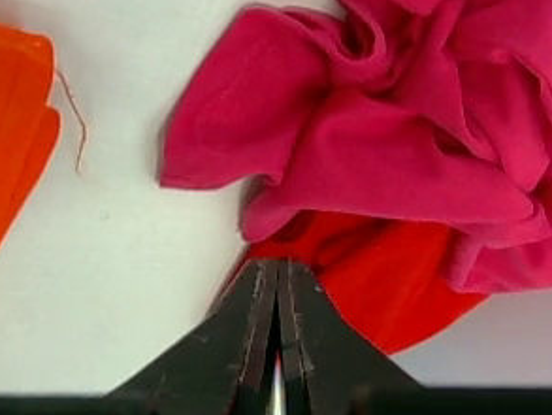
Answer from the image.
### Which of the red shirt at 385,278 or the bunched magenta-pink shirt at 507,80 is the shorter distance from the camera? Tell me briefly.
The bunched magenta-pink shirt is closer.

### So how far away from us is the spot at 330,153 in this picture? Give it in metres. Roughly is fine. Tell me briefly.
0.26 meters or so.

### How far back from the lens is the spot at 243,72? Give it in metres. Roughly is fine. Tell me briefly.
0.26 meters from the camera.

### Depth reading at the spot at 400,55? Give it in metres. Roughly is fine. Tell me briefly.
0.27 meters, roughly.

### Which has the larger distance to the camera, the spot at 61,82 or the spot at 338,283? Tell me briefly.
The spot at 338,283 sits farther back.

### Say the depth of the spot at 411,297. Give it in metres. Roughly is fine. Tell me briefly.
Roughly 0.35 meters from the viewpoint.

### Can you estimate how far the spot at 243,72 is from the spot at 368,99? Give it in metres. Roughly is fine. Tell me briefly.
About 0.05 meters, straight-line.

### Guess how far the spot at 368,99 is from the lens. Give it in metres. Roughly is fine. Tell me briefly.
Depth: 0.26 meters.

